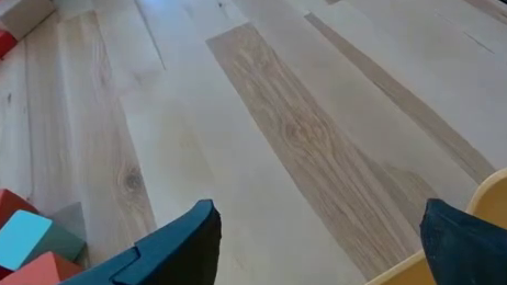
Which vertical rule-of-thirds line is the blue block at pixel [32, 236] nearer to: left or right?
A. right
B. left
B
Would the horizontal pixel coordinate of the centre be larger than that of the blue block at pixel [32, 236]?
A. no
B. yes
B
